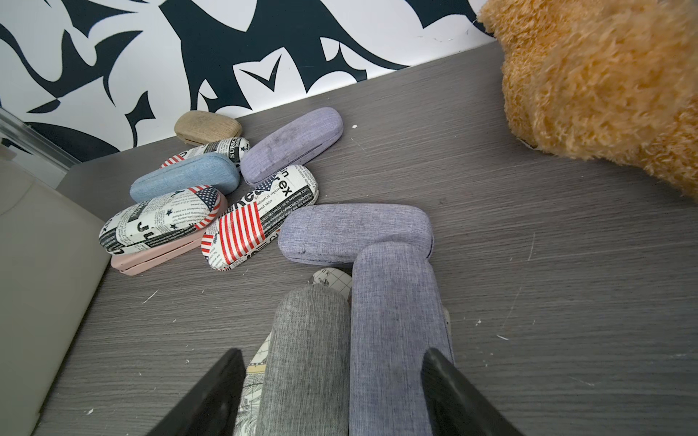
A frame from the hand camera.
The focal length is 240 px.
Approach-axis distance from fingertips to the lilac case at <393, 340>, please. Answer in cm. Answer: 4.1 centimetres
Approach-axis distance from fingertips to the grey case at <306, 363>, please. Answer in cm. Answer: 3.9 centimetres
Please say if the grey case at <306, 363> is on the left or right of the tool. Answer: Left
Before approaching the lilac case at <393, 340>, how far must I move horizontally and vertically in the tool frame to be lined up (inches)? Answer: Right: 1.3 inches; down: 1.6 inches
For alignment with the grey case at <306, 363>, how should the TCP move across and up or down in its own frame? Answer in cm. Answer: Left: 2.0 centimetres; down: 5.8 centimetres
